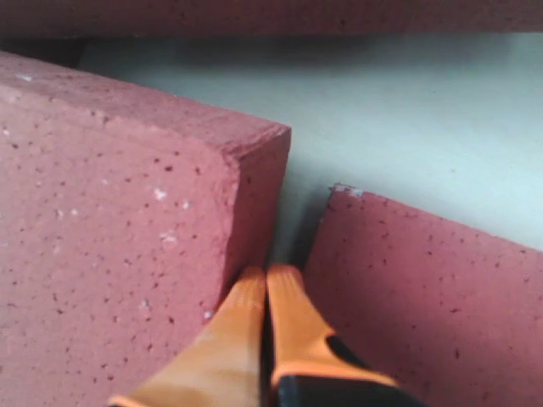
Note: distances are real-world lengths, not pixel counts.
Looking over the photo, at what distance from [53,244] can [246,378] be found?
71 mm

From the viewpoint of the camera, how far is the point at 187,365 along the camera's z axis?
0.226 feet

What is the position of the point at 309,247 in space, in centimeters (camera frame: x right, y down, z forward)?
(1.9, 2.9, 19.9)

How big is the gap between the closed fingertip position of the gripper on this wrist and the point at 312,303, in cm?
3.3

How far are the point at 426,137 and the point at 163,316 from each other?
0.146 m

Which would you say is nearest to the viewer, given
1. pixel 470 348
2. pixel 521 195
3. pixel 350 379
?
pixel 350 379

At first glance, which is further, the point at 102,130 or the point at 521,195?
the point at 521,195

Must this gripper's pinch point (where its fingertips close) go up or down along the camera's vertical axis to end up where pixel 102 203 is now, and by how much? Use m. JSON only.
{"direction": "up", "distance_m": 0.027}

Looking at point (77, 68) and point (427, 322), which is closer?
point (427, 322)

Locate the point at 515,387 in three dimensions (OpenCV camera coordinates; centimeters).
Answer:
(7.9, 6.6, 13.6)

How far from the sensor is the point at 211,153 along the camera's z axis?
3.76 inches

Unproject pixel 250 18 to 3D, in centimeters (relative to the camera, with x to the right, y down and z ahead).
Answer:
(-0.7, -5.7, 14.3)

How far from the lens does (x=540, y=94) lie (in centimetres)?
19.2

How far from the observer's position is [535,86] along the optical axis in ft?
0.631

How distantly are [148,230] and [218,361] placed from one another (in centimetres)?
4.3

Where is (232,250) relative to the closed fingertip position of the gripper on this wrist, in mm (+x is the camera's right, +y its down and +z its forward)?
(-9, -16, -15)

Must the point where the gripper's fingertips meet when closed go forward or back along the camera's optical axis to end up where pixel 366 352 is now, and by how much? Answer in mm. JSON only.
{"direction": "forward", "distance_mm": 23}

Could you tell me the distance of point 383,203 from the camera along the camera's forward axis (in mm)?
148

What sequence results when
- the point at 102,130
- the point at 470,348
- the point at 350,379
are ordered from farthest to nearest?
the point at 470,348, the point at 102,130, the point at 350,379

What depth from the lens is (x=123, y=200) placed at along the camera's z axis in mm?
103

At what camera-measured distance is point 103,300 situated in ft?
0.361

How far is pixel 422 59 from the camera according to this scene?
0.657 ft

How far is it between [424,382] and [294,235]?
0.273 feet

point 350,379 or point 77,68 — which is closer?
point 350,379

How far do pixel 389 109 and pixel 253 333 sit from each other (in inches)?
5.83

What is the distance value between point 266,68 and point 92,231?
5.21 inches

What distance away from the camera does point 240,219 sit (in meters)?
0.106
